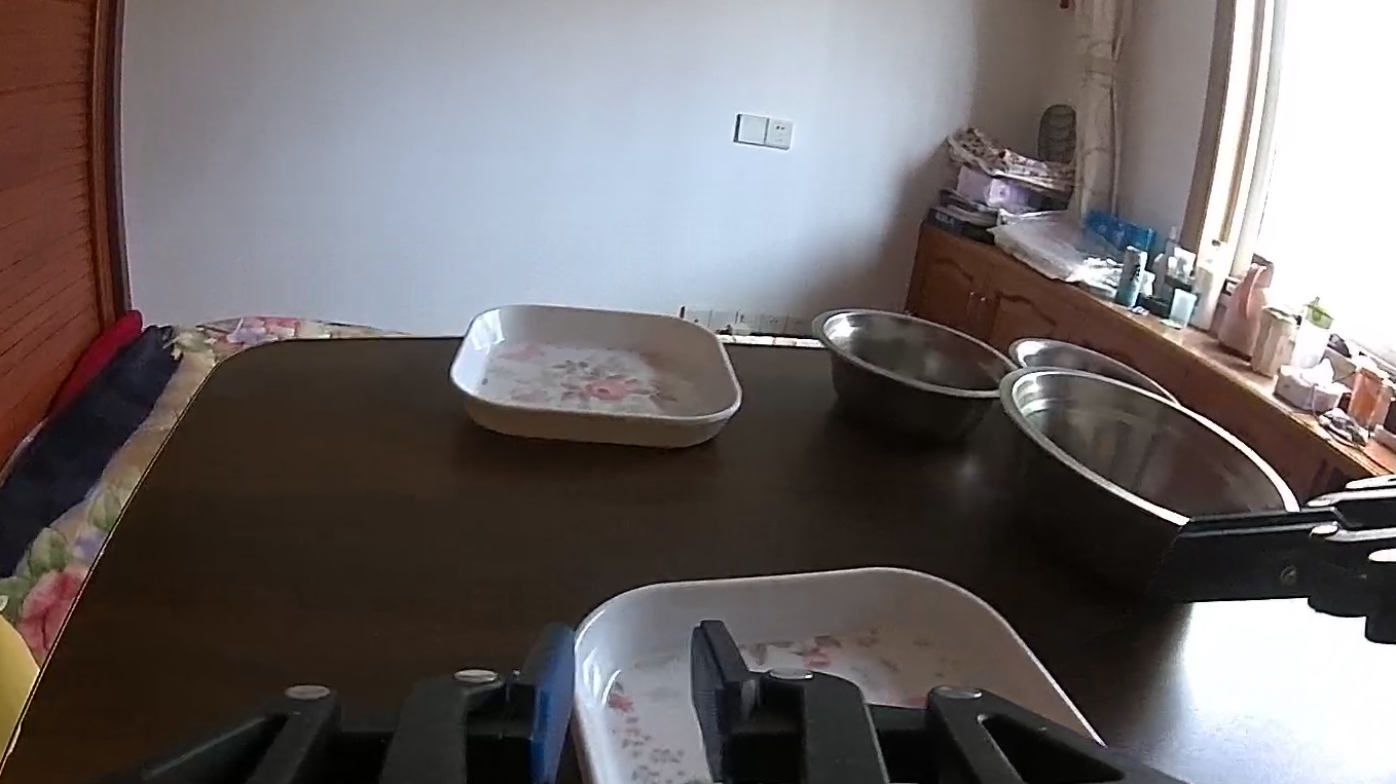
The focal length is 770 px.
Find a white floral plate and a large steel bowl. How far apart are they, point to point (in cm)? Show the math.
White floral plate: pixel (582, 375), depth ≈ 41.7 cm
Large steel bowl: pixel (1119, 462), depth ≈ 36.5 cm
Offset in the image plane ≈ 29.9 cm
Depth offset = 41.7 - 36.5 = 5.2 cm
Straight-line distance = √(offset in the image plane² + depth offset²) = √(29.9² + 5.2²) = 30.3 cm
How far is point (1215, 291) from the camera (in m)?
1.403
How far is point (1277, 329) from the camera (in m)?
1.147
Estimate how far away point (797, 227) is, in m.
2.089
